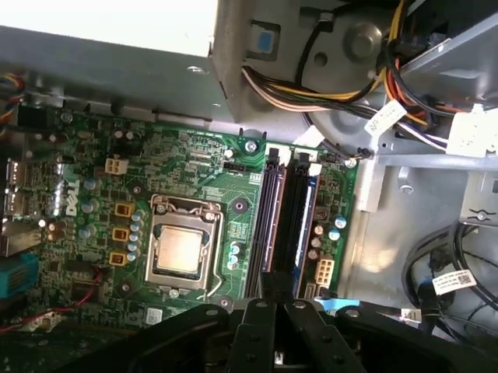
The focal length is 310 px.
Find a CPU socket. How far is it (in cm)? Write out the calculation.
Location: (185, 229)
Edges: (176, 288), (188, 199)
Size in the image = √((188 - 176)² + (288 - 199)²) = 90 px
True size ≈ 6.6 cm
Depth = focal length · true size / size in the image = 310 · 6.6 / 90 = 22.7 cm
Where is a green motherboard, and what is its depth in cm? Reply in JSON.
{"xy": [144, 207], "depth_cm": 22.3}
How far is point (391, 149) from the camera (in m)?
0.225
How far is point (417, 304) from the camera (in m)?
0.236
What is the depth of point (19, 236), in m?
0.211
